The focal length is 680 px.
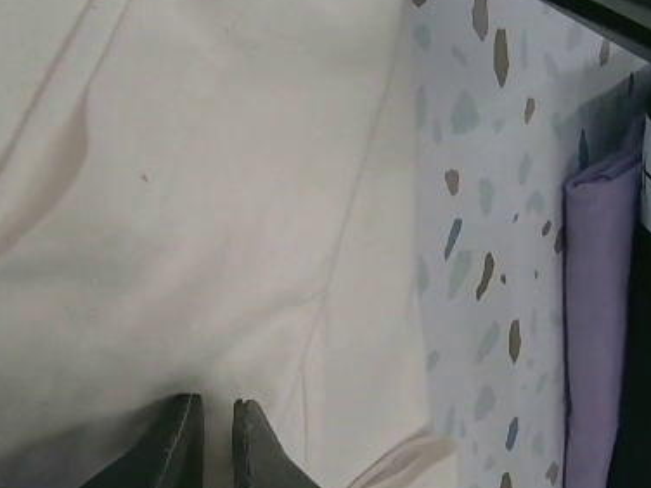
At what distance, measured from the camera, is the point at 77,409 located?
11.9 cm

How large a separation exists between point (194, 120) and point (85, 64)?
2.5 centimetres

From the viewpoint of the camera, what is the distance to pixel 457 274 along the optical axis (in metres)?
0.25

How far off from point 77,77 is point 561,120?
0.25 m

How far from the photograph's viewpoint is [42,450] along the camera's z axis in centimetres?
11.4

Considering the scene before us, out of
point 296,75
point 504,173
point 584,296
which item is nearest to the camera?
point 296,75

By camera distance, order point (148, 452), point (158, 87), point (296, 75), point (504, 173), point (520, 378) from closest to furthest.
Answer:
point (148, 452) < point (158, 87) < point (296, 75) < point (504, 173) < point (520, 378)

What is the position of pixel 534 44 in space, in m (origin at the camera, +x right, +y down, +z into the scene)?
(0.081, -0.078, 0.280)

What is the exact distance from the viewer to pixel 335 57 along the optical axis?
16.5 centimetres

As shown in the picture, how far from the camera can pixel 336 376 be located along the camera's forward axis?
0.612 ft

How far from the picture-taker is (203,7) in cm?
13.3

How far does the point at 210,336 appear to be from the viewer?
0.470 ft

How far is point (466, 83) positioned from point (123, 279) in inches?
6.15

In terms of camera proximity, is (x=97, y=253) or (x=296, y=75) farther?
(x=296, y=75)

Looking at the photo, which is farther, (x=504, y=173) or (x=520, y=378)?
(x=520, y=378)

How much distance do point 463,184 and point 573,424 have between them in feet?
0.61

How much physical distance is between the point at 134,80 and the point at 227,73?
0.02 metres

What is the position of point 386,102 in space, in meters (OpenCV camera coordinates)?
(0.016, -0.038, 0.190)

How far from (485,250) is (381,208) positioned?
8.5 centimetres

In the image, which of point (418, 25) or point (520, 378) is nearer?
point (418, 25)

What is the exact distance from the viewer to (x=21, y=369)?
0.357 feet

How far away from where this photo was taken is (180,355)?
0.14 meters

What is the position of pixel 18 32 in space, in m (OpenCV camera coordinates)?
(-0.049, -0.034, 0.105)
